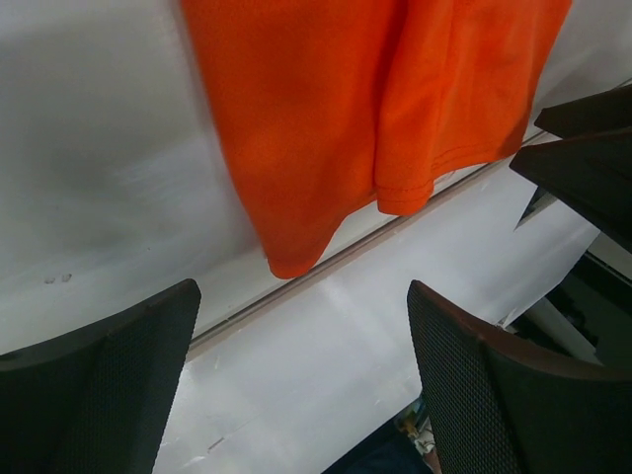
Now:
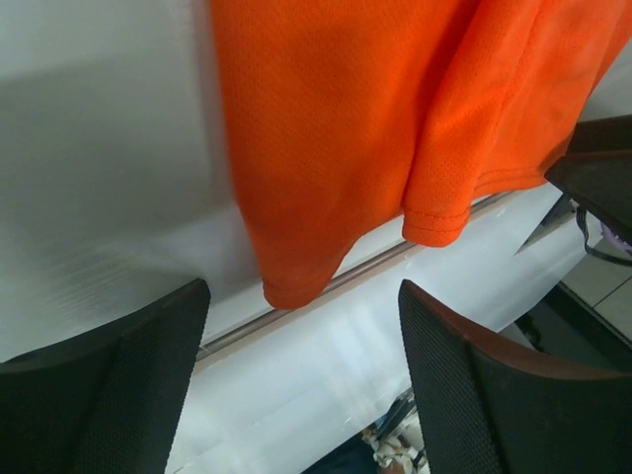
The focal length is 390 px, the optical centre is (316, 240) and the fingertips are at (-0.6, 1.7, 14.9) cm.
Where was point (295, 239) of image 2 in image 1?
[287, 216]
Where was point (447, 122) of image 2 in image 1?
[396, 113]
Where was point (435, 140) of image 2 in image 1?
[389, 128]
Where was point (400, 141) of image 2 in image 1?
[362, 132]
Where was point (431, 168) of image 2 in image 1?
[389, 151]
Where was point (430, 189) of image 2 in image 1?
[391, 168]
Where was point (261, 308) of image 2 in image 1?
[272, 281]
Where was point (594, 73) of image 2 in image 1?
[530, 56]
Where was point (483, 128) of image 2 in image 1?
[427, 115]
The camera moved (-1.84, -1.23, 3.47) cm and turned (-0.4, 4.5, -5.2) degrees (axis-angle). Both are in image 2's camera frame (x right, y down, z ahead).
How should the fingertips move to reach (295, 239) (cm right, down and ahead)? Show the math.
Match in image 1: (287, 216)
Lens distortion: small
Without the rotation = (287, 216) rotated by (0.4, -4.5, 5.2) degrees = (258, 209)
Parallax in x = 258 − 295 = -37 px
Pixels from centre = 258 − 316 = -58 px
Depth = (focal length × move right − pixels from centre × move ahead) / parallax = (390 × (-1.84) − (-58) × 3.47) / (-37) = (-717.6 − (-201.26)) / (-37) = -516.34 / (-37) = 14.0 cm
Right of the camera = (x − centre x) × depth / focal length = (295 − 316) × 14.0 / 390 = -0.8 cm
Down from the camera = (y − centre y) × depth / focal length = (239 − 240) × 14.0 / 390 = 0.0 cm
Offset = (right, down, depth) − fingertips = (-0.8, 0.0, 14.0) − (-0.6, 1.7, 14.9) = (-0.2, -1.7, -0.9) cm
Between the fingers? no
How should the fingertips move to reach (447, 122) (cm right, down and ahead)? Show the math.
Match in image 1: (396, 113)
Lens distortion: small
Without the rotation = (396, 113) rotated by (0.4, -4.5, 5.2) degrees = (376, 118)
Parallax in x = 376 − 447 = -71 px
Pixels from centre = 376 − 316 = 60 px
Depth = (focal length × move right − pixels from centre × move ahead) / parallax = (390 × (-1.84) − 60 × 3.47) / (-71) = (-717.6 − 208.2) / (-71) = -925.8 / (-71) = 13.0 cm
Right of the camera = (x − centre x) × depth / focal length = (447 − 316) × 13.0 / 390 = 4.4 cm
Down from the camera = (y − centre y) × depth / focal length = (122 − 240) × 13.0 / 390 = -3.9 cm
Offset = (right, down, depth) − fingertips = (4.4, -3.9, 13.0) − (-0.6, 1.7, 14.9) = (5.0, -5.6, -1.9) cm
Between the fingers? no
